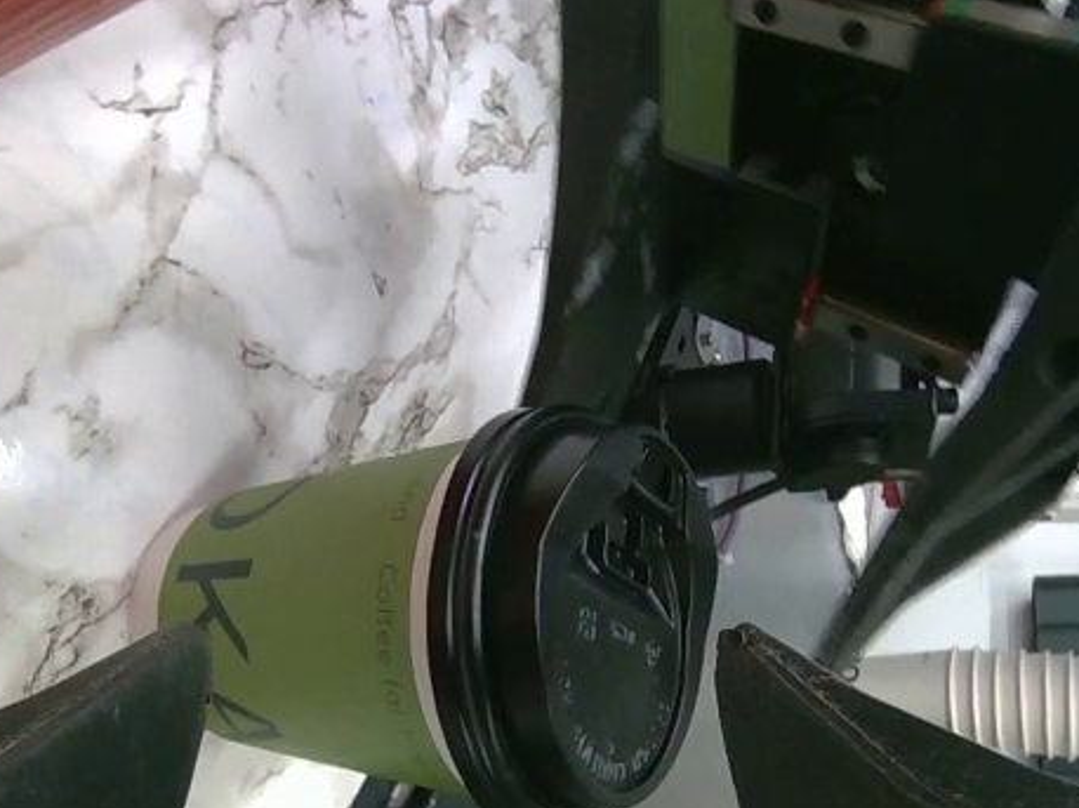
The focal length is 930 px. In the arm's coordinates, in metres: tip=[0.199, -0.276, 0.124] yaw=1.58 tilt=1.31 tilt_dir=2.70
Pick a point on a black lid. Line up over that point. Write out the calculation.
Black lid: at (573, 542)
Going straight down, the gripper lands at: (52, 663)
Offset right in the picture ≈ 0.026 m
Offset up in the picture ≈ 0.020 m
Picture right, in the arm's axes = (cos(yaw), sin(yaw)) = (cos(1.58), sin(1.58)) = (-0.009, 1.000)
Picture up, in the arm's axes = (-sin(yaw), cos(yaw)) = (-1.000, -0.009)
Move = offset right × picture right + offset up × picture up = 0.026 × (-0.009, 1.000) + 0.020 × (-1.000, -0.009) = (-0.020, 0.026) m
Target = tip + move = (0.199, -0.276) + (-0.020, 0.026) = (0.179, -0.250) m
Length of the move = √((-0.020)² + 0.026²) = 0.033 m
Lined up already (within 0.02 m)? 0.033 ≥ 0.02, so no
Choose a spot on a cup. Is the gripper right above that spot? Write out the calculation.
Cup: at (470, 616)
Going straight down, the gripper lands at: (52, 663)
Offset right in the picture ≈ 0.010 m
Offset up in the picture ≈ 0.006 m
Picture right, in the arm's axes = (cos(yaw), sin(yaw)) = (cos(1.58), sin(1.58)) = (-0.009, 1.000)
Picture up, in the arm's axes = (-sin(yaw), cos(yaw)) = (-1.000, -0.009)
Move = offset right × picture right + offset up × picture up = 0.010 × (-0.009, 1.000) + 0.006 × (-1.000, -0.009) = (-0.006, 0.010) m
Target = tip + move = (0.199, -0.276) + (-0.006, 0.010) = (0.193, -0.266) m
Length of the move = √((-0.006)² + 0.010²) = 0.012 m
Lined up (within 0.02 m)? 0.012 < 0.02, so yes
